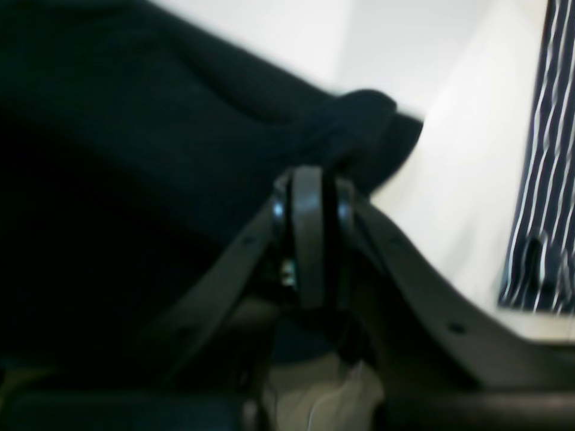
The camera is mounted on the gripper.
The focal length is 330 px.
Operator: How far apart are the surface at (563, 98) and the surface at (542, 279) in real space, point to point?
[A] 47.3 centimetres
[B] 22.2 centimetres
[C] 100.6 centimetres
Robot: B
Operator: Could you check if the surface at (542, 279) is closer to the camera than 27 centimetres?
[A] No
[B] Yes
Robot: A
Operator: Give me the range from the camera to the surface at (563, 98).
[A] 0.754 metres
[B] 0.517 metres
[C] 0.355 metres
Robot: C
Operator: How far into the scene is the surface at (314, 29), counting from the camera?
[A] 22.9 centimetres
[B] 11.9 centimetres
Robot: A
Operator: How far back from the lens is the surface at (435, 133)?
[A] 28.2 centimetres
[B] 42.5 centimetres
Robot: A
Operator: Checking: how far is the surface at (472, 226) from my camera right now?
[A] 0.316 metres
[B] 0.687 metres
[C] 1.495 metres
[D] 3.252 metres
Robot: A
